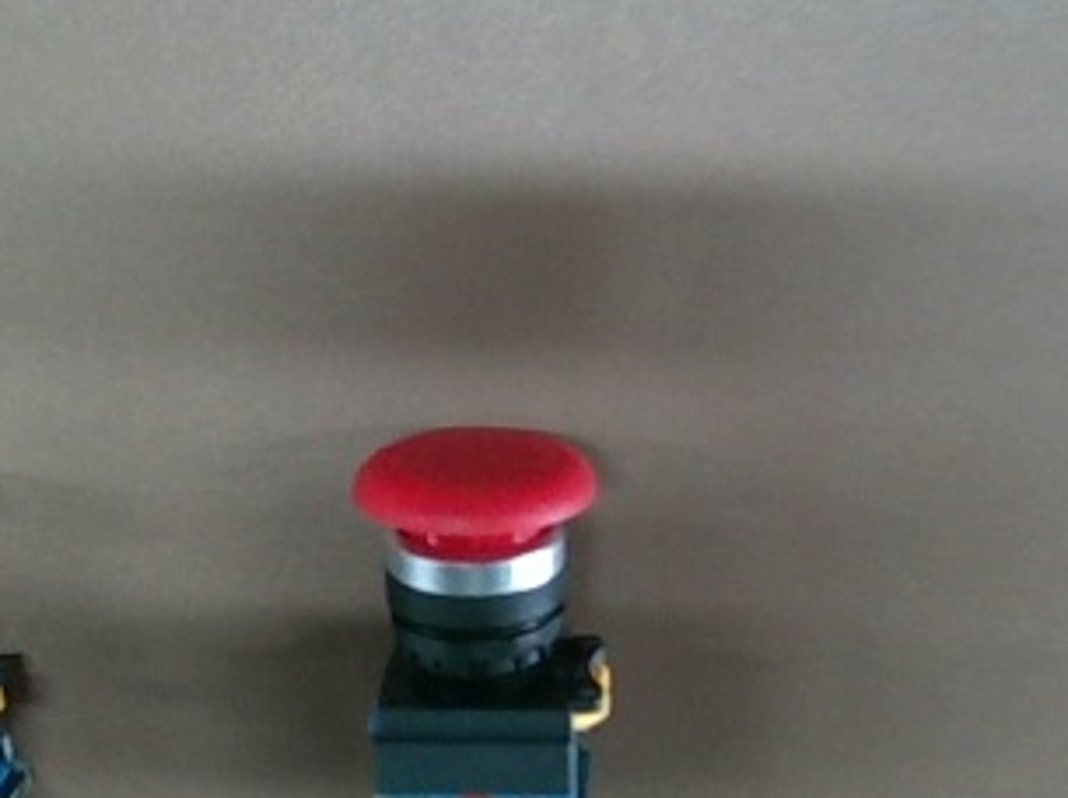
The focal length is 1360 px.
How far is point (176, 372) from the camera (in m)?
0.236
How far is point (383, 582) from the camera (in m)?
0.243
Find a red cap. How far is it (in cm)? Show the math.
Location: (470, 491)
Edge pixels: (355, 493), (597, 493)
Span in pixels = 597 − 355 = 242 px
True span ≈ 3.8 cm
Depth = focal length × true span ÷ span in pixels = 1360 × 3.8 ÷ 242 = 21.4 cm
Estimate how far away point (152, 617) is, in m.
0.246
